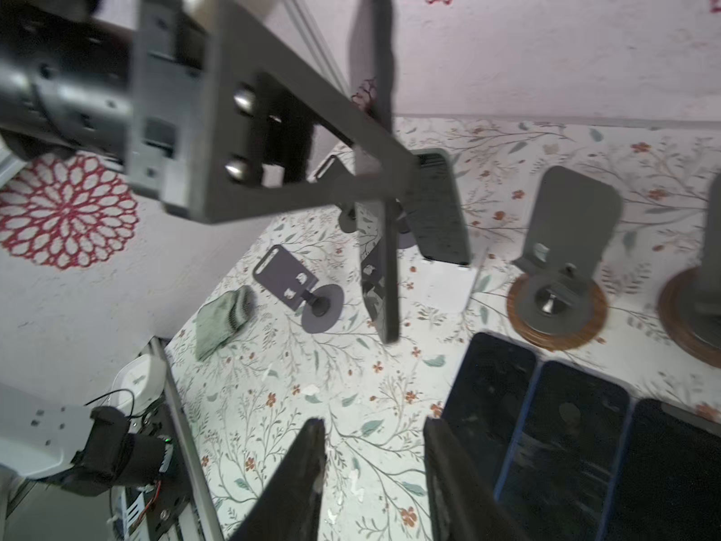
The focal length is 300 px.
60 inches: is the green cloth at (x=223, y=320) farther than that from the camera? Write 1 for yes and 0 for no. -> 0
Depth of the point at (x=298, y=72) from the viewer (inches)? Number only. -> 4.0
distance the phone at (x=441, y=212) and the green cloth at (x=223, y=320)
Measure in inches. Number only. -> 18.0
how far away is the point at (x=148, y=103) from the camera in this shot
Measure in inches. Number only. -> 4.2
